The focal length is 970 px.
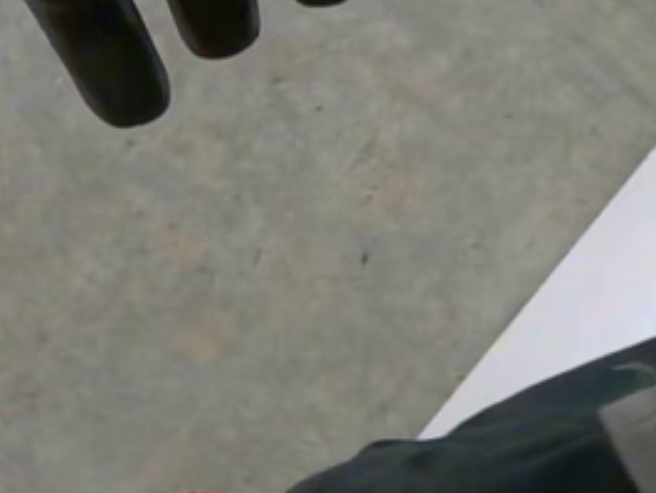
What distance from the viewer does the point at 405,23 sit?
0.62 metres

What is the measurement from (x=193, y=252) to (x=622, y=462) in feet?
1.41

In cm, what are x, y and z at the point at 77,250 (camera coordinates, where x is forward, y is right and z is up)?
(61.1, -14.6, -0.4)

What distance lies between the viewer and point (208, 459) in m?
0.62

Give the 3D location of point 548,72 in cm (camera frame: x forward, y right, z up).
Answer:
(62.2, 14.3, 11.3)

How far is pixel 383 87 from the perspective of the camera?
24.27 inches

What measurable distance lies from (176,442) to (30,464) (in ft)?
0.28

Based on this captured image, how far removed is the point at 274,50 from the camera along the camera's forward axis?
61.2 centimetres

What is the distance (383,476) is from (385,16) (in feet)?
1.32

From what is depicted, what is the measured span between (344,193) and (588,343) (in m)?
0.21

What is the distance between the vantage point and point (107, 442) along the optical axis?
0.62 m

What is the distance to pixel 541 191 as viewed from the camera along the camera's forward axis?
626 millimetres

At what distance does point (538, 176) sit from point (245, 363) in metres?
0.22

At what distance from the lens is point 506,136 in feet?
2.04

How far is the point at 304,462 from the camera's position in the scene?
2.055 ft

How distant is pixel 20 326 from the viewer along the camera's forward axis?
0.61 metres

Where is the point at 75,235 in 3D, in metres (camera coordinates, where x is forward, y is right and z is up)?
(0.611, -0.147, 0.005)

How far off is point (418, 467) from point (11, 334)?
41.2 cm
